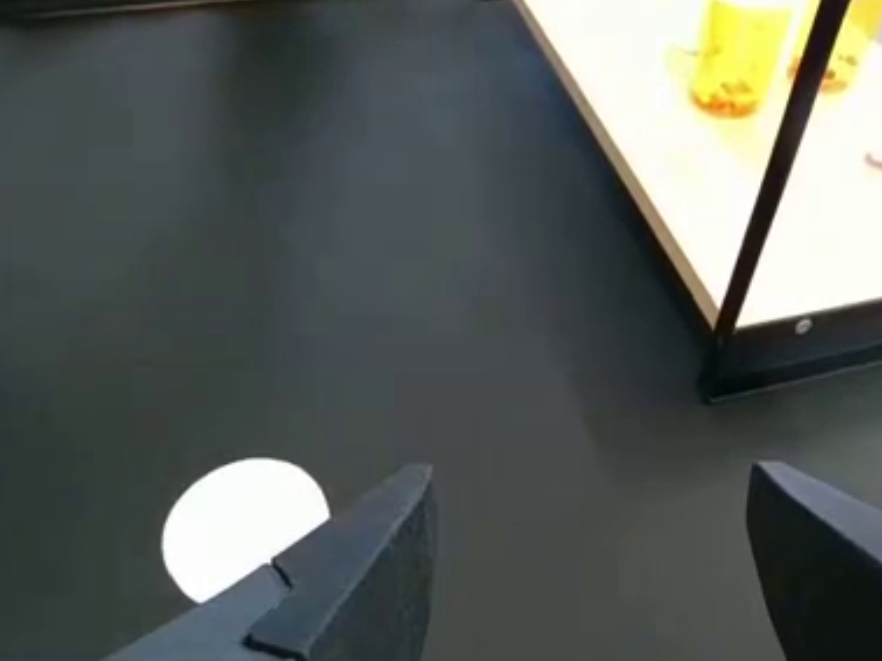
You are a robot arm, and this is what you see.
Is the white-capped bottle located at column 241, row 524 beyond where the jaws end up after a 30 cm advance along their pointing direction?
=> No.
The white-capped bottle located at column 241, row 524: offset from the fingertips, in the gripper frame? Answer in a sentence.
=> Using the gripper's own axes, the move from the fingertips to the white-capped bottle located at column 241, row 524 is 123 mm to the left, 95 mm down and 150 mm forward.
